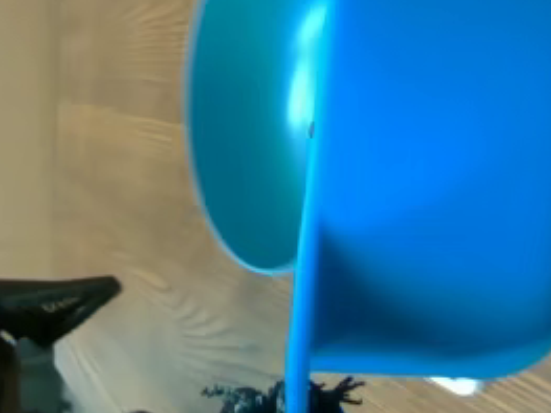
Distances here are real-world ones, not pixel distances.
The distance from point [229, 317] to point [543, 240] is 20in.
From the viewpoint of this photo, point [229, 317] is 23in away.
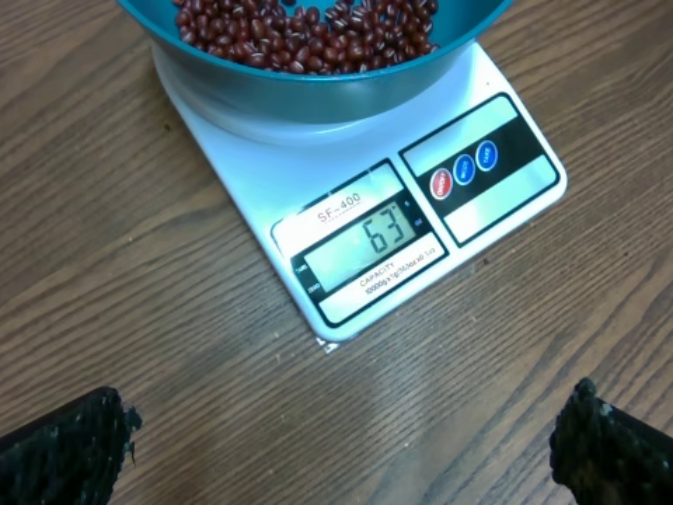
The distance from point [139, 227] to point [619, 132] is 11in.
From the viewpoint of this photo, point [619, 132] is 10in away.
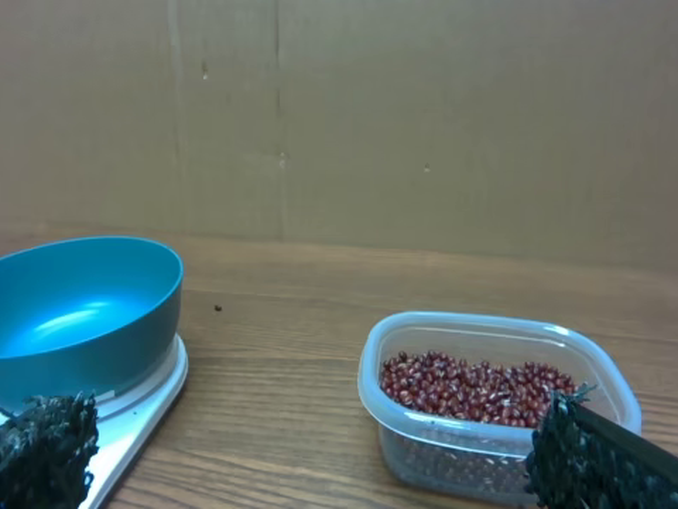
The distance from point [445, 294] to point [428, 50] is 11in.
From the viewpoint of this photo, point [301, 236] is 25in away.
